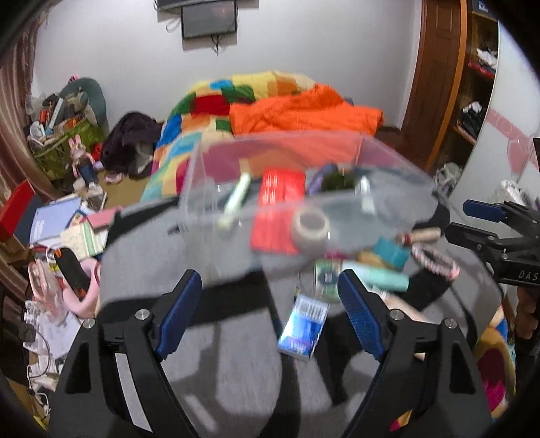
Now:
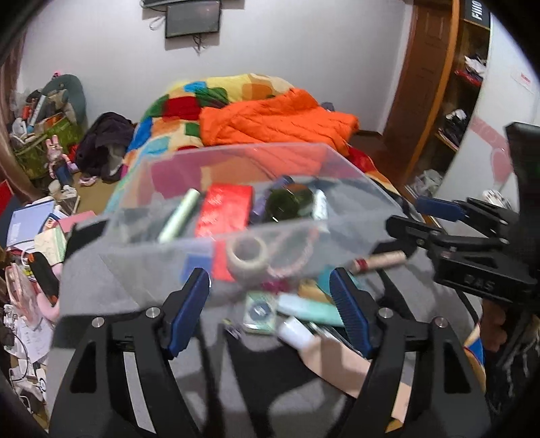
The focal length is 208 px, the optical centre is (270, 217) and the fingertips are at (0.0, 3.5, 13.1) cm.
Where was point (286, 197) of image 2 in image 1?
[337, 178]
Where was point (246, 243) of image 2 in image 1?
[310, 214]
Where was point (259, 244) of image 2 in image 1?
[321, 215]
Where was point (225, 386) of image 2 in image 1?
[298, 354]
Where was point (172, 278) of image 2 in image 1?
[236, 252]
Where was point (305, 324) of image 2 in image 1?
[370, 288]
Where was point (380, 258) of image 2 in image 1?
[421, 234]
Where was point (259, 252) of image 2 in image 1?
[321, 223]
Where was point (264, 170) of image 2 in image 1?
[302, 162]
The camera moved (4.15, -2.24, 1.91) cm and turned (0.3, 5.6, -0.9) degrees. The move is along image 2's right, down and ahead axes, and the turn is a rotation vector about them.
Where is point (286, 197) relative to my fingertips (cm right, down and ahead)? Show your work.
In image 1: (337, 178)
Lens distortion: too large to triangulate
Depth ≈ 21.1 cm
Right of the camera = (x - centre x) × depth / focal length = (286 - 270) × 21.1 / 208 = 1.6 cm
Down from the camera = (y - centre y) × depth / focal length = (197 - 217) × 21.1 / 208 = -2.0 cm
From the fingertips = (right, down, depth) - fingertips = (1.6, -2.0, 21.1) - (0.0, 3.5, 13.1) = (1.6, -5.5, 8.0) cm
Between the fingers? no
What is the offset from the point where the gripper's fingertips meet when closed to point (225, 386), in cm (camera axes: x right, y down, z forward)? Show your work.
In image 1: (298, 354)
Lens distortion: too large to triangulate
Depth ≈ 11.6 cm
Right of the camera ≈ -3.4 cm
Down from the camera ≈ 12.8 cm
From the fingertips = (right, down, depth) - fingertips = (-3.4, 12.8, 11.6) - (0.0, 3.5, 13.1) = (-3.4, 9.3, -1.5) cm
Between the fingers? no
